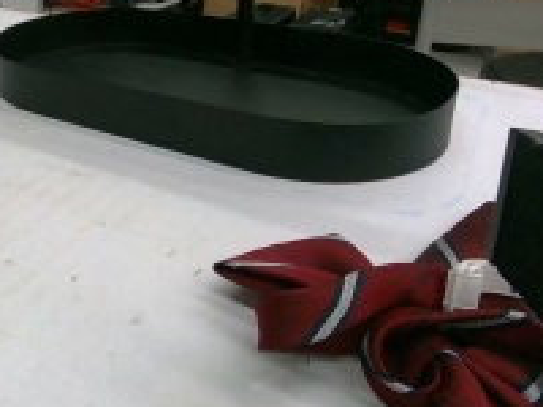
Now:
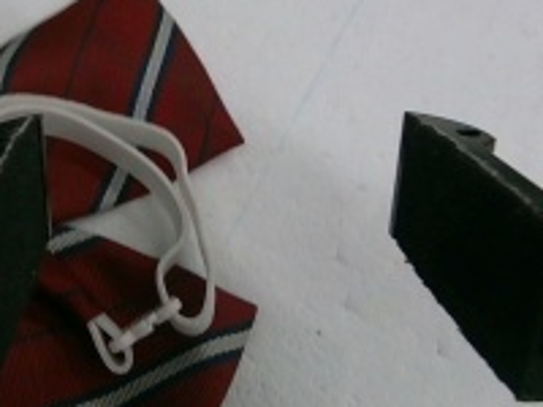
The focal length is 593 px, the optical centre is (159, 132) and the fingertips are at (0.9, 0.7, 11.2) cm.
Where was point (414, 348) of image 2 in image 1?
out of view
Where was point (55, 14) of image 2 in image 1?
[454, 225]
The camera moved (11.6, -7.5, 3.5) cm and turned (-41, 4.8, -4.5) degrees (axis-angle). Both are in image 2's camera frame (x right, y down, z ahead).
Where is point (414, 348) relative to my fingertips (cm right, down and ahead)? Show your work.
In image 1: out of view, so can't triangulate
Depth by eye ≈ 14.3 cm
Right of the camera = (x - centre x) * depth / focal length = (414 - 159) * 14.3 / 593 = 6.1 cm
Down from the camera = (y - centre y) * depth / focal length = (348 - 132) * 14.3 / 593 = 5.2 cm
From the fingertips = (right, down, depth) - fingertips = (6.1, 5.2, 14.3) - (0.9, 0.7, 11.2) = (5.2, 4.5, 3.1) cm
Between the fingers? no
